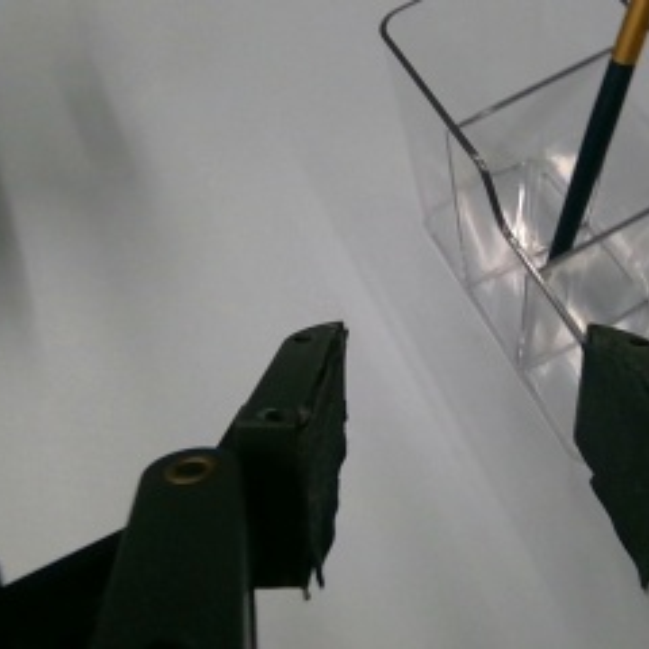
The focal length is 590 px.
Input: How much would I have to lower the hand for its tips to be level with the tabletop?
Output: ~11.5 cm.
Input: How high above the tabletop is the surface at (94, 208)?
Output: ~0.0 cm.
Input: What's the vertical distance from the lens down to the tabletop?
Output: ~22.0 cm.
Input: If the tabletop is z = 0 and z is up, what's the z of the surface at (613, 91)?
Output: ~9.1 cm.
